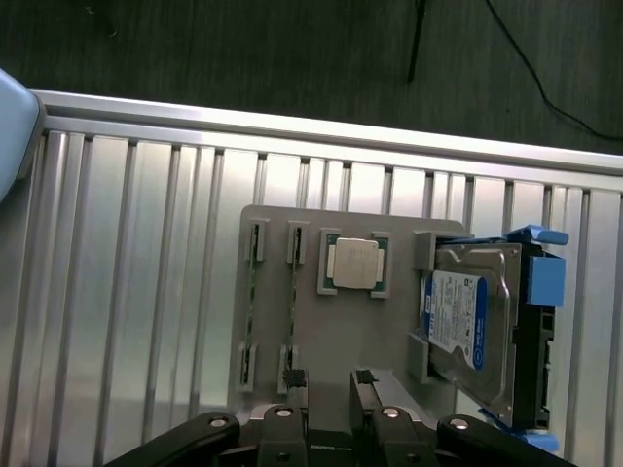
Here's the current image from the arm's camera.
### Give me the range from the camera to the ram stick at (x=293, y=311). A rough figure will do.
13 in

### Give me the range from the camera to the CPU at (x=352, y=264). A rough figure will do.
13 in

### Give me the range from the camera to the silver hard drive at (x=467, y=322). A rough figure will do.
10 in

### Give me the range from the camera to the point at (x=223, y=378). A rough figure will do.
14 in

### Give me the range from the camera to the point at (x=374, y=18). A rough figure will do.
49 in

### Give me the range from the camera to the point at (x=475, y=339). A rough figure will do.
10 in

